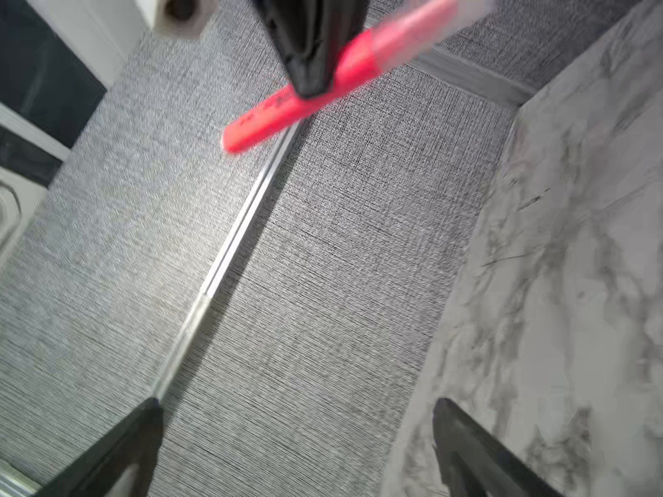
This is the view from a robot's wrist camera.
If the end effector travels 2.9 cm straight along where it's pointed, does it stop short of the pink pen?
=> Yes.
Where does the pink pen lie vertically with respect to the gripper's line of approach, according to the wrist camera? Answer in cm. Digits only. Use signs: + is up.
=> 10.6
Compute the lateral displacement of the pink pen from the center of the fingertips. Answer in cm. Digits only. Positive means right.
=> 3.4
